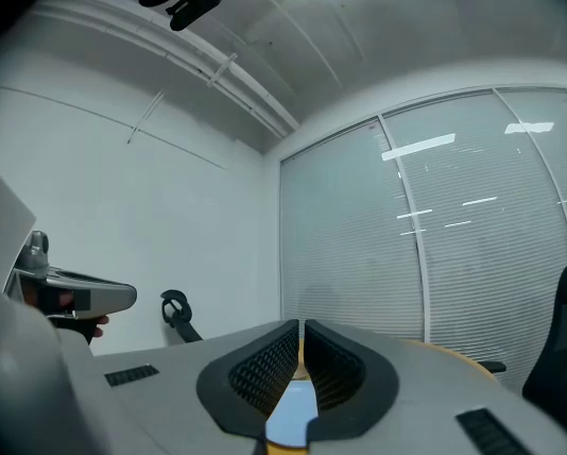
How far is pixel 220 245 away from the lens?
4.148 ft

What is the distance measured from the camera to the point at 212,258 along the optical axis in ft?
3.90

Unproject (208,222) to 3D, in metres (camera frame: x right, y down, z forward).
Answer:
(-0.589, -0.042, 1.226)

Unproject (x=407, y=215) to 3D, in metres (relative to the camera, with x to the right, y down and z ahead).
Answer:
(0.754, -0.087, 0.814)

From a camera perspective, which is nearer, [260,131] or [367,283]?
[367,283]

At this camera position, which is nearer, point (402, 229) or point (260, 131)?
point (402, 229)

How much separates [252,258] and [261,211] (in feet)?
1.64

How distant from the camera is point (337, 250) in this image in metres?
1.08

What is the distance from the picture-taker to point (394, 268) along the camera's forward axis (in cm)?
79.8

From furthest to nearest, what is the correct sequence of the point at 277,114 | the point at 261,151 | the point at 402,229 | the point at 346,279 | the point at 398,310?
the point at 261,151 → the point at 277,114 → the point at 346,279 → the point at 402,229 → the point at 398,310

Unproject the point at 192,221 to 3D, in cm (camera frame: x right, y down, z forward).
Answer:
(-67.2, -4.9, 112.9)

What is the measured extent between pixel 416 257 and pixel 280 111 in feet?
5.94

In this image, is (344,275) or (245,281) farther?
(245,281)

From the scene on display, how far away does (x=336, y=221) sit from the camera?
44.75 inches

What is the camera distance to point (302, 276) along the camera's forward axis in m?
1.22

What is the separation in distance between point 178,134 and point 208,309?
1401 millimetres

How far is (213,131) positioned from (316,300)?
5.810ft

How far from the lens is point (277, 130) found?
169.0 centimetres

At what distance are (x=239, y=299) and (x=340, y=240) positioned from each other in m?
0.96

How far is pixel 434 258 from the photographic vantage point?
0.65 metres

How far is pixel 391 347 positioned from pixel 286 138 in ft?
6.61

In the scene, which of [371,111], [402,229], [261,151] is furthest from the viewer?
[261,151]

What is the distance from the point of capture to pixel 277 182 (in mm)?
1630
